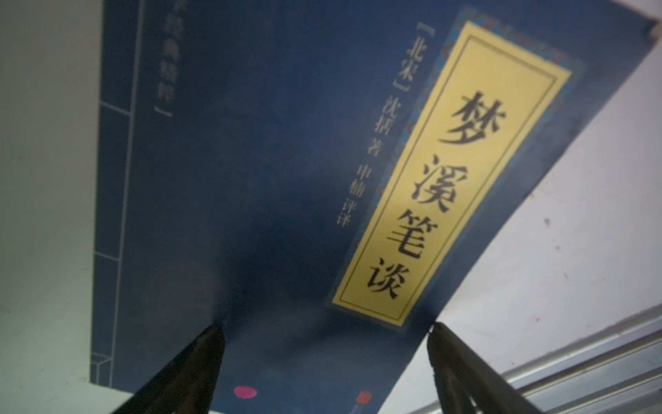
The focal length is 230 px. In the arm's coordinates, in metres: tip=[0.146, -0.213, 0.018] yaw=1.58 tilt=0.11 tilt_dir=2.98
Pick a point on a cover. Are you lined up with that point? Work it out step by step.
Cover: at (268, 161)
Spot straight below the gripper: (328, 321)
Error right in the picture ≈ -0.020 m
Error up in the picture ≈ 0.065 m
Picture right, in the arm's axes = (cos(yaw), sin(yaw)) = (cos(1.58), sin(1.58)) = (-0.009, 1.000)
Picture up, in the arm's axes = (-sin(yaw), cos(yaw)) = (-1.000, -0.009)
Move = error right × picture right + error up × picture up = -0.020 × (-0.009, 1.000) + 0.065 × (-1.000, -0.009) = (-0.065, -0.021) m
New position = tip + move = (0.146, -0.213) + (-0.065, -0.021) = (0.081, -0.234) m
Distance to move = √((-0.065)² + (-0.021)²) = 0.068 m
Lined up (within 0.02 m)? 0.068 ≥ 0.02, so no
